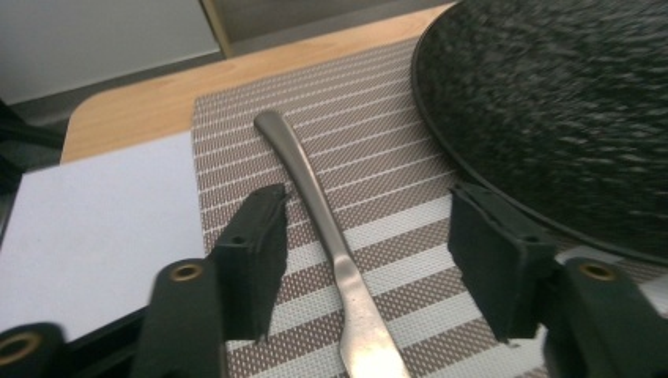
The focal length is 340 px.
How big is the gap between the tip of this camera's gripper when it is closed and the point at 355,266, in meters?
0.041

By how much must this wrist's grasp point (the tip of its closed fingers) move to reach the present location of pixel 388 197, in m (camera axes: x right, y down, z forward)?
(0.017, -0.003, 0.055)

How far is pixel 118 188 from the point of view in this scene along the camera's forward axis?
18.6 centimetres

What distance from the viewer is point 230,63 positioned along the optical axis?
0.908 ft

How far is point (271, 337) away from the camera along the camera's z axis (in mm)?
136

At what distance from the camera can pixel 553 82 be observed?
19.1 centimetres

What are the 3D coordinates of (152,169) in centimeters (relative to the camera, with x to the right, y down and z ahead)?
(-10.3, -1.1, 19.2)

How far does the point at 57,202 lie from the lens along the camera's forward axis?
0.605 ft

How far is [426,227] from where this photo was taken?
0.517ft

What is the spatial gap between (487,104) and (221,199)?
14.8 centimetres

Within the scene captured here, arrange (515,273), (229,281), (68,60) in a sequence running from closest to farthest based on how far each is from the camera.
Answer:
1. (515,273)
2. (229,281)
3. (68,60)

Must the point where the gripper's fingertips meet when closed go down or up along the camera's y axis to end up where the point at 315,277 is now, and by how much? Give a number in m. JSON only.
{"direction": "down", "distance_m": 0.031}

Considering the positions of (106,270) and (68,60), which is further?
(68,60)

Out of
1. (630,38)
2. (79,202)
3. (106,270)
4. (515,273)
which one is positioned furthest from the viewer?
(630,38)

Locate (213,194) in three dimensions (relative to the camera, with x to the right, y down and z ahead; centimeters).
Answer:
(-6.4, 0.3, 17.9)

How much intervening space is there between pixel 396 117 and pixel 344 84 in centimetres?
4.6

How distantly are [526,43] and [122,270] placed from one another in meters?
0.256

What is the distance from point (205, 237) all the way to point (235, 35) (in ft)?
4.591

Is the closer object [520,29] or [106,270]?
[106,270]

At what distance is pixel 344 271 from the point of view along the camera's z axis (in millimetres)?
144

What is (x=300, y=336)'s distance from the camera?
13.6 centimetres

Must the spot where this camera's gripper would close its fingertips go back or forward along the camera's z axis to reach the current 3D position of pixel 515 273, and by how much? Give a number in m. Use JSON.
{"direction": "back", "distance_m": 0.053}

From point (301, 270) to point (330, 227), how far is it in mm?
23

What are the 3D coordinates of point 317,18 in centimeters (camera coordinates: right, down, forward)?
(-7.2, -69.4, 138.5)

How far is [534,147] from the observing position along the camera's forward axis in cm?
16.3

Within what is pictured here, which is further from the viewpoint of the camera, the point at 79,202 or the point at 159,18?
the point at 159,18

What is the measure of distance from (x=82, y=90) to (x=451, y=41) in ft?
4.233
